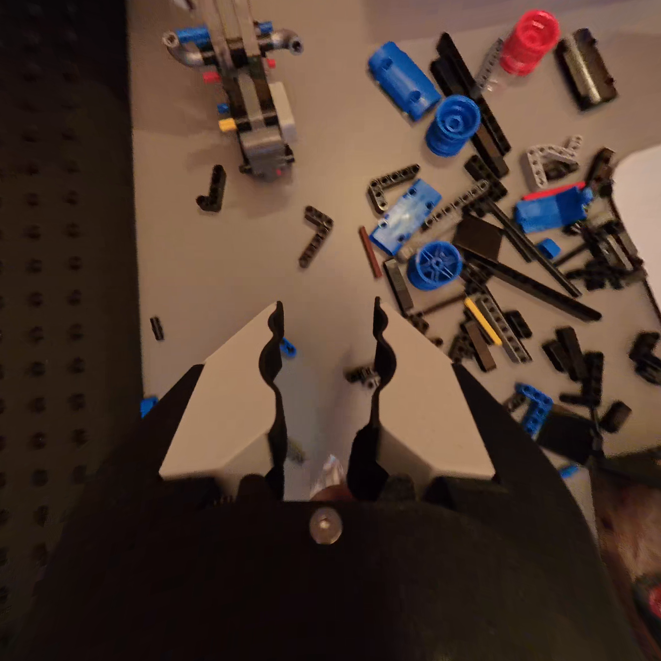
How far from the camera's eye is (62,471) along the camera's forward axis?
16.6 cm

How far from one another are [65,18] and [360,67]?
0.201 metres

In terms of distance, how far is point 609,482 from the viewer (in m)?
0.186

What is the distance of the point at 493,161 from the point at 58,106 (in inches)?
11.67

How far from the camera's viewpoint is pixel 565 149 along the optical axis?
20.9 centimetres

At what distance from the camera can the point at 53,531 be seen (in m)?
0.164

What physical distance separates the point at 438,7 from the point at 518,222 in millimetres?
180

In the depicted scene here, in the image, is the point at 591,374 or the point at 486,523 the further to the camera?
the point at 591,374

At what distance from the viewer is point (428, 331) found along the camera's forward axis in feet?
0.663

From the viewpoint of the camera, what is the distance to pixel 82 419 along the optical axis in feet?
0.556

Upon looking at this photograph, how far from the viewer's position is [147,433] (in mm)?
69

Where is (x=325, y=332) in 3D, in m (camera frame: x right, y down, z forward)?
(-0.004, 0.002, 0.199)

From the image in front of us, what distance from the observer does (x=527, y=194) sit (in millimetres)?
211

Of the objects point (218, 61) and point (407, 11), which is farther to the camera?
point (407, 11)

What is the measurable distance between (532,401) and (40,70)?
15.69 inches

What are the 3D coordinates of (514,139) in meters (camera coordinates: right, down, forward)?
(0.138, -0.144, 0.214)

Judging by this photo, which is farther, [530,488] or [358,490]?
[358,490]
